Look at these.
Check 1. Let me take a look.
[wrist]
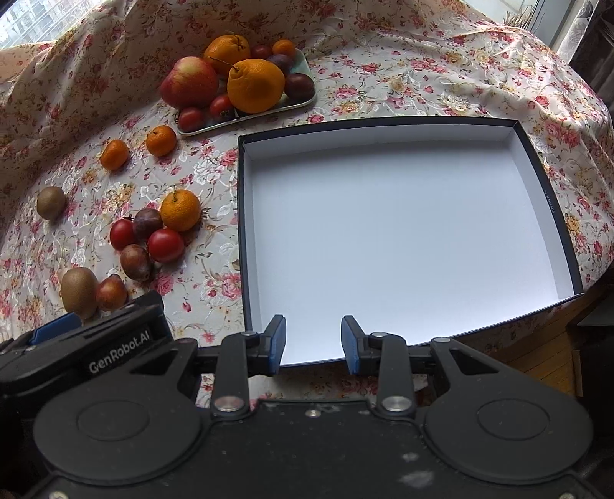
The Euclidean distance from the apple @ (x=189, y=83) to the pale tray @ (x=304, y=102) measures 0.144 metres.
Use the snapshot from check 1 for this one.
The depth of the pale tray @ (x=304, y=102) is 0.320 metres.
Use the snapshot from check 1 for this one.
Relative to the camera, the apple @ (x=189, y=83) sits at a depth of 0.273 metres.
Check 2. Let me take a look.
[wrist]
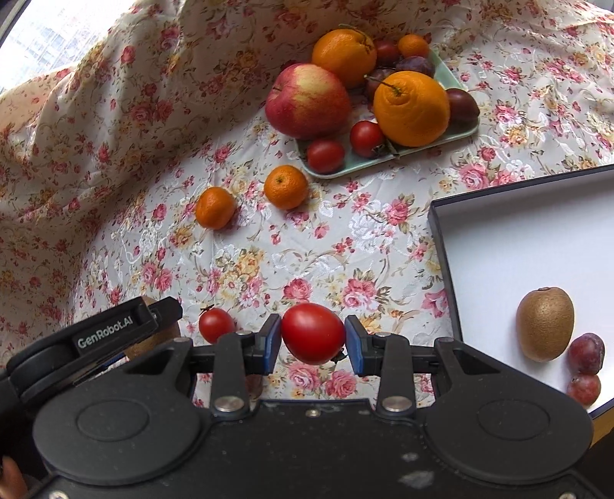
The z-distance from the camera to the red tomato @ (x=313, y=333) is 0.120 metres.
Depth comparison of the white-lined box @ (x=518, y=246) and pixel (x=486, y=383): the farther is the white-lined box @ (x=518, y=246).
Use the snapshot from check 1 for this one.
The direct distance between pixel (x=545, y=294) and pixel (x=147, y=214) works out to 0.428 metres.
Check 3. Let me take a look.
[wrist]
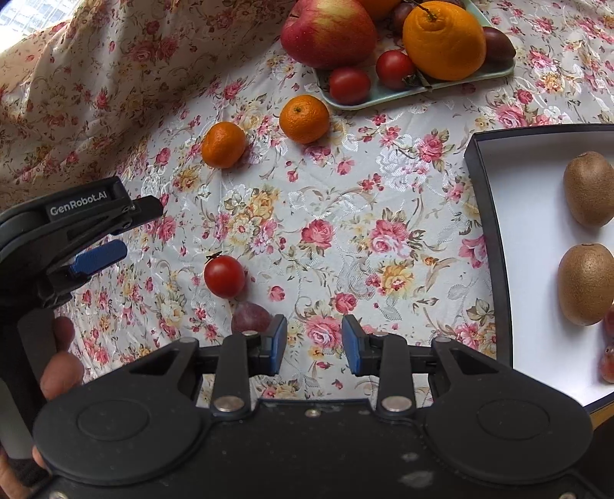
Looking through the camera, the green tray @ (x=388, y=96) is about 0.198 metres away.
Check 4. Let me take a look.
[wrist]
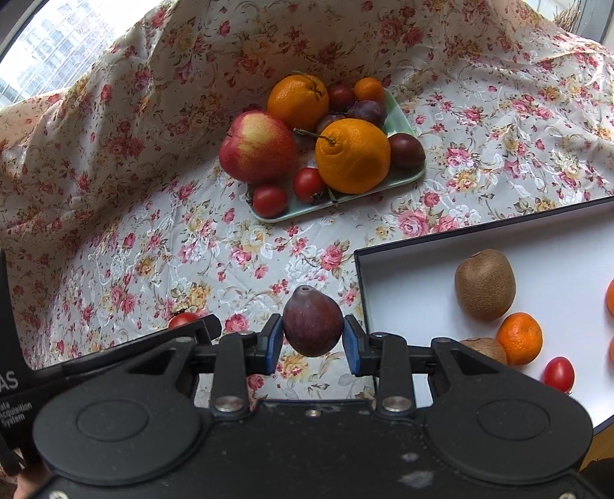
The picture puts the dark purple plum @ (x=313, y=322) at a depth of 0.121 metres.
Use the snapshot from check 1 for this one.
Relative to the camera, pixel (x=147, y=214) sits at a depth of 0.254 metres.
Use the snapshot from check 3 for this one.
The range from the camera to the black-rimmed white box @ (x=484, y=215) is 0.169 metres.
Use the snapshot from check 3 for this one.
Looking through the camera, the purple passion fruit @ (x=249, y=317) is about 0.208 metres away.
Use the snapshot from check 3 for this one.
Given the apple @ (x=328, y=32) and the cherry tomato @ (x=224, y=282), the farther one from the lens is the cherry tomato.
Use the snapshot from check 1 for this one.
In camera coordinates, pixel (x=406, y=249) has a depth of 0.255 metres.
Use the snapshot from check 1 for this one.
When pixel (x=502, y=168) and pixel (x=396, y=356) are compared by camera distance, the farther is pixel (x=502, y=168).
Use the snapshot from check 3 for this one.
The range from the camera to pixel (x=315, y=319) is 0.218 metres.
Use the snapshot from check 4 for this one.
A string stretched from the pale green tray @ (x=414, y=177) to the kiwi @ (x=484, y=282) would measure 0.123 metres.
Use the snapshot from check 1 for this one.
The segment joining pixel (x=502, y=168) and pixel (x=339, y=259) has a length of 0.229 metres.
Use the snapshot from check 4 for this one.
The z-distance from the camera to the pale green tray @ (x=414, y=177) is 0.254 metres.
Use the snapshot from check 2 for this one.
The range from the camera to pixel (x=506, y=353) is 0.188 metres.
